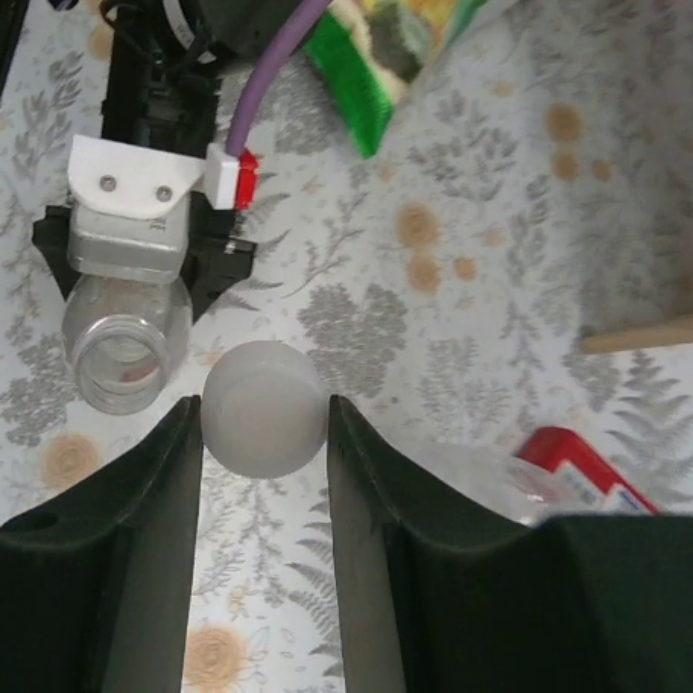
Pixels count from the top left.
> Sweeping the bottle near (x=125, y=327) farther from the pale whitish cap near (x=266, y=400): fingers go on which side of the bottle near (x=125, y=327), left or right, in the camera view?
Right.
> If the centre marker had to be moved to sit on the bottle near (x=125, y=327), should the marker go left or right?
Left.
